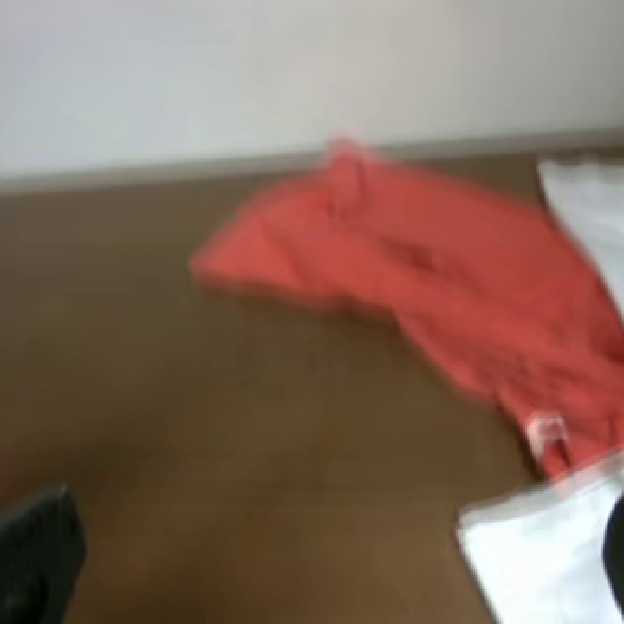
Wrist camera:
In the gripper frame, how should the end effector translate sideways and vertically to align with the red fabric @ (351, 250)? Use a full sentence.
To center the red fabric @ (351, 250) on the tool axis, the gripper moves 0.003 m to the right and 0.066 m down.
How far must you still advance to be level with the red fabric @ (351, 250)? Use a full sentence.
Ignoring sideways offset, the red fabric @ (351, 250) is ahead of the fingertips along the approach axis by 0.340 m.
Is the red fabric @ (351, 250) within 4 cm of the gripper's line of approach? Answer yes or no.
no
